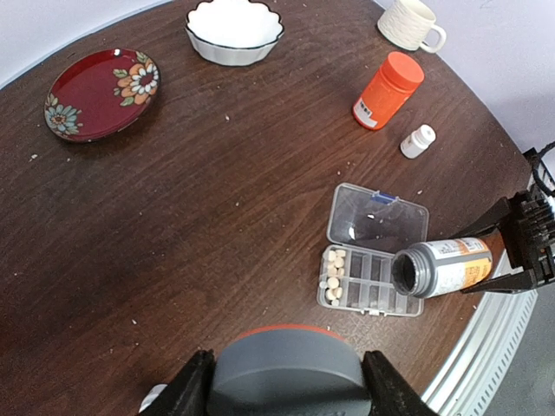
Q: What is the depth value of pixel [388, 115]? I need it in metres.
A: Approximately 0.357 meters
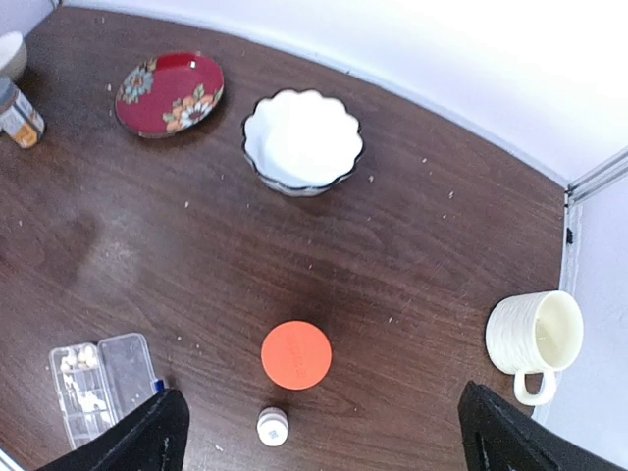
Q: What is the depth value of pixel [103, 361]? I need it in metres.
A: Approximately 0.292 meters
